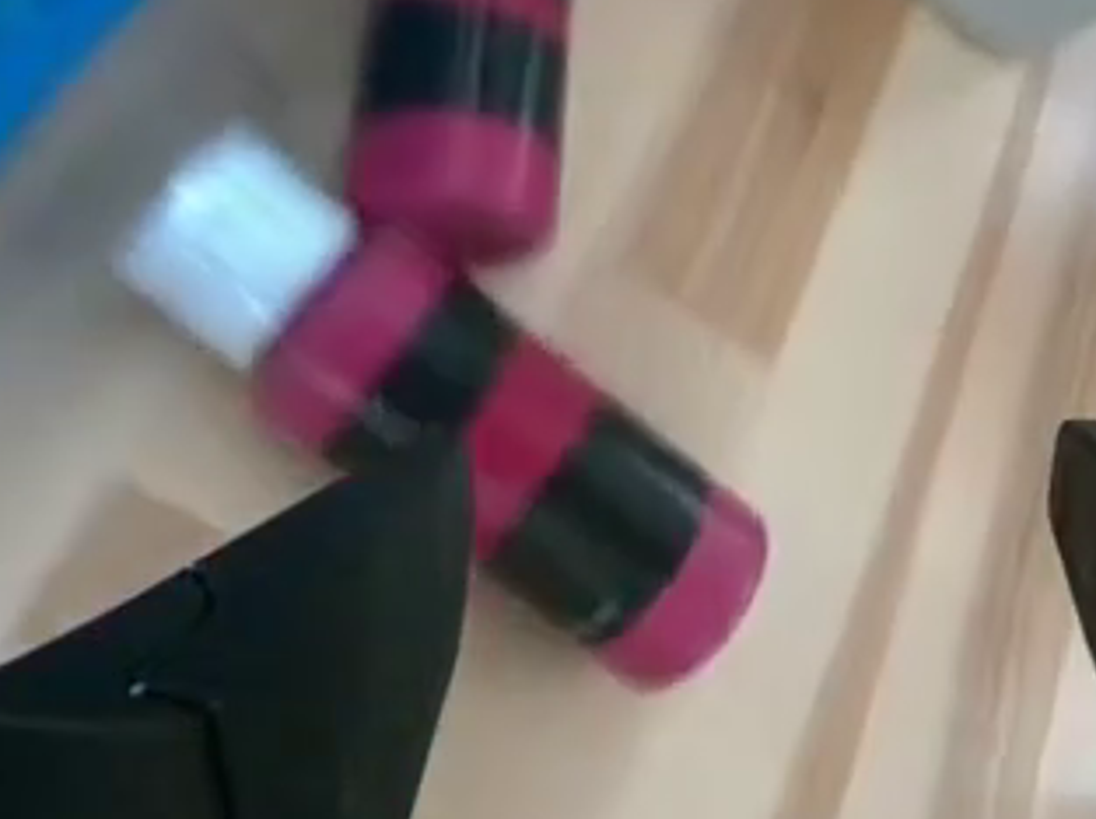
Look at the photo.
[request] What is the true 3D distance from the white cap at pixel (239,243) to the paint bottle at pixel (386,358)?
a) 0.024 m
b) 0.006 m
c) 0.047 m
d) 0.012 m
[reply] a) 0.024 m
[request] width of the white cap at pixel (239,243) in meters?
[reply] 0.023 m.
